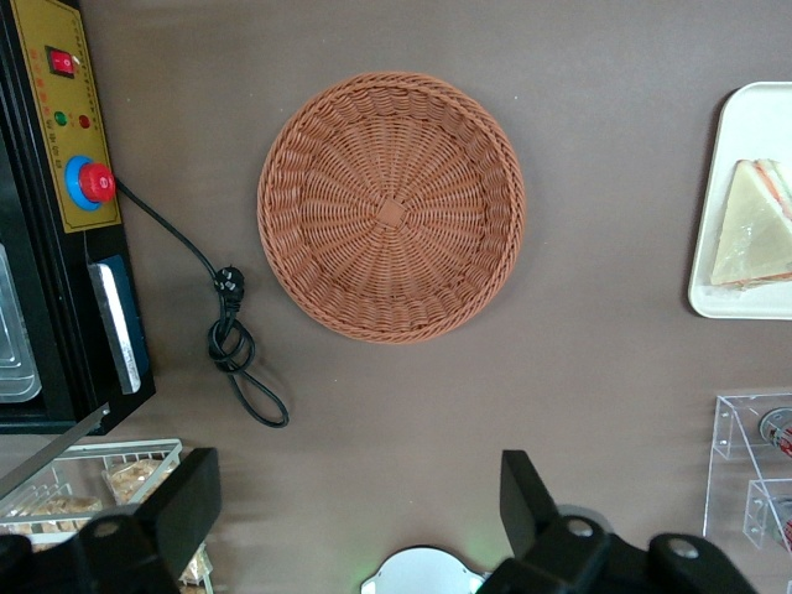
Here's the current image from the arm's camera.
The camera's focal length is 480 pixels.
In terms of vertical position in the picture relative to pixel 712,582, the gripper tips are further up.
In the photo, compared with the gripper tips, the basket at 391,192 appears higher.
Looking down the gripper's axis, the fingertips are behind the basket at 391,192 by 41.2 cm.
